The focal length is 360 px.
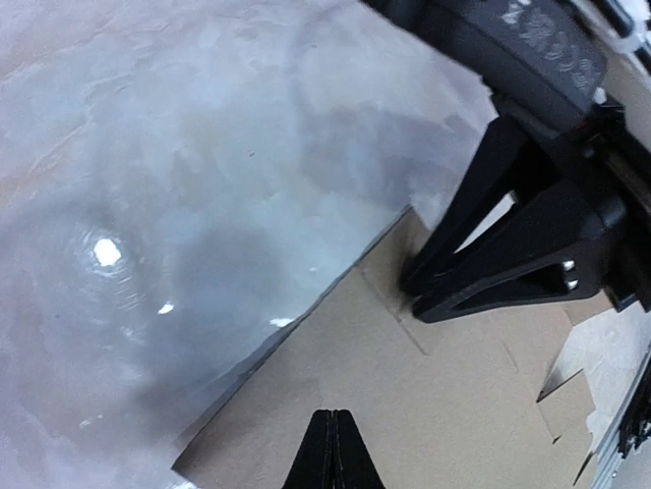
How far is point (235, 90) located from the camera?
130 mm

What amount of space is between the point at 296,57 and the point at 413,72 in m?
0.065

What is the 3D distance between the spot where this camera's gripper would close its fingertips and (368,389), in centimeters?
5.4

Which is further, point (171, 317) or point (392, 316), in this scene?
point (392, 316)

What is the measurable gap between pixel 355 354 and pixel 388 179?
0.251 ft

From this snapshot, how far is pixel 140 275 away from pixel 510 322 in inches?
7.45

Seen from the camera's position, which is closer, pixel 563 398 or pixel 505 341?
pixel 505 341

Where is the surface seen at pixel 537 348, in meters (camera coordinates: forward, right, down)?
(0.200, 0.138, 0.067)

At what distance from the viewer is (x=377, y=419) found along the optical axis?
0.145 m

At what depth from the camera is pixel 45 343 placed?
0.094m

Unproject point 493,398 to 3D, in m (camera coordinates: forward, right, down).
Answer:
(0.179, 0.096, 0.088)

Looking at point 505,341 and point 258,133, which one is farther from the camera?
point 505,341

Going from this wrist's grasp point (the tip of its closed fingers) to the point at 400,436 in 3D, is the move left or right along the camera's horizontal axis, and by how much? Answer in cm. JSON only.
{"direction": "right", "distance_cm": 3.3}

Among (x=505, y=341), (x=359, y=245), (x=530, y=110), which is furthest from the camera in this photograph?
(x=505, y=341)

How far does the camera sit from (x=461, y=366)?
0.168 m

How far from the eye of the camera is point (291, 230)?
13.6 cm

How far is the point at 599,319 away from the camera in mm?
249

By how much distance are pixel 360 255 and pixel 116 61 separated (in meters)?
0.127

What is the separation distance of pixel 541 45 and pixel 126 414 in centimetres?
15.6

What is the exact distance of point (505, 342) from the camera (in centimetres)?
18.5

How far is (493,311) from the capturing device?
18.1cm

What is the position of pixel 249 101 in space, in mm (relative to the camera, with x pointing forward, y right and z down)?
(132, -30, -57)

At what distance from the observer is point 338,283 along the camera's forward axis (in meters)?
0.142

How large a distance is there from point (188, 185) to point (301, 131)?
5.0cm

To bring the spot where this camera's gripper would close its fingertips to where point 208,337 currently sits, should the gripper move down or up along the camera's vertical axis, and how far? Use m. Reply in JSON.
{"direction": "up", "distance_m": 0.018}

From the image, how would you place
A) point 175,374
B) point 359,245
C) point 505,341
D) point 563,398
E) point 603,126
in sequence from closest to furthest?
point 603,126 → point 175,374 → point 359,245 → point 505,341 → point 563,398

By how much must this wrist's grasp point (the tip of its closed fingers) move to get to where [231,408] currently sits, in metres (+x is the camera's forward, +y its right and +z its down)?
(0.026, -0.036, 0.009)
